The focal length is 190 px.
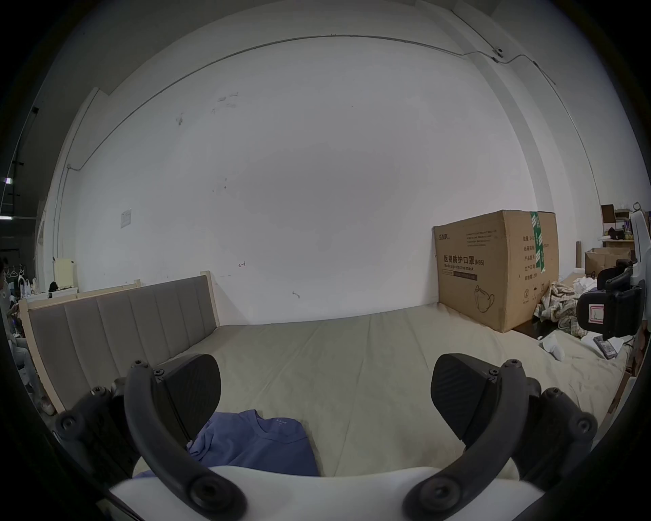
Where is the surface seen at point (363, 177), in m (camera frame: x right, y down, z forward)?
(0.236, -0.520, 1.108)

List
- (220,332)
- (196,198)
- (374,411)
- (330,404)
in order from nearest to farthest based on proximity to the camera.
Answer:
(374,411) < (330,404) < (220,332) < (196,198)

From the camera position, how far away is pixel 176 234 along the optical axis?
3.867 ft

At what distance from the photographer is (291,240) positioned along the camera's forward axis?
114.7 cm

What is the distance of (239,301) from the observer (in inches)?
46.37

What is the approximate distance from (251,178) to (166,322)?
99.3 cm

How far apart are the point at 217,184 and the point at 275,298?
0.902m

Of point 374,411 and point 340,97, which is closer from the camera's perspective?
point 374,411

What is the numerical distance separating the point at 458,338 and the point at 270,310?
1.048m

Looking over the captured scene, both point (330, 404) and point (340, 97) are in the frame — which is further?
point (340, 97)

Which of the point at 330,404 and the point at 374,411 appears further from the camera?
the point at 330,404

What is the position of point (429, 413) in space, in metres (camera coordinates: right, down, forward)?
(0.240, 0.354, 0.309)

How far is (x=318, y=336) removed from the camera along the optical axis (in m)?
0.880

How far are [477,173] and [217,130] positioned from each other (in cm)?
203.1

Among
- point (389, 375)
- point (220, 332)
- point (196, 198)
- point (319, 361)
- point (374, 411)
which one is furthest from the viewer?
point (196, 198)

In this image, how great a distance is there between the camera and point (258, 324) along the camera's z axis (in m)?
1.184

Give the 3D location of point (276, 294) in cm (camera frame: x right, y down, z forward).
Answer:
(-30.7, 20.9, 116.7)

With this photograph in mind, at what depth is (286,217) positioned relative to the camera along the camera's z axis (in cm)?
114.2

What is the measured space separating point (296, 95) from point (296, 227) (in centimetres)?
106.0

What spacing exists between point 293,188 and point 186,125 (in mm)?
1312

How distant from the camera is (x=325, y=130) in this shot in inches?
43.33

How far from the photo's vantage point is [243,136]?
112.5cm

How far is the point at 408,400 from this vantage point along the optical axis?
376 millimetres
